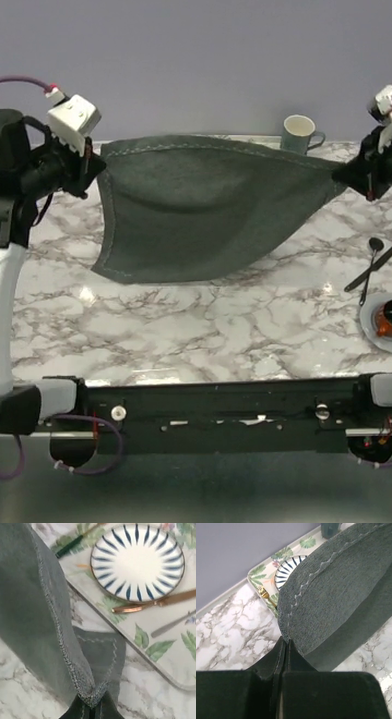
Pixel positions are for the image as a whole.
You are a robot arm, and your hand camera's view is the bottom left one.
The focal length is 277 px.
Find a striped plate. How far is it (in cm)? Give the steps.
Pixel: (138, 561)
Edge pixels: (93, 547), (182, 577)
Size in pixels = √((182 − 93)² + (577 − 547)²) = 94 px
Physical size ≈ 20.4 cm
Depth = focal length × physical size ÷ size in pixels = 277 × 20.4 ÷ 94 = 60.1 cm
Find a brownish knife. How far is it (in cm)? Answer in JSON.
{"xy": [161, 601], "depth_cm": 57.7}
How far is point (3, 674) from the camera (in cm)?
54.0
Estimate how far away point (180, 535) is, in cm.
63.6
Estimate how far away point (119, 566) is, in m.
0.598
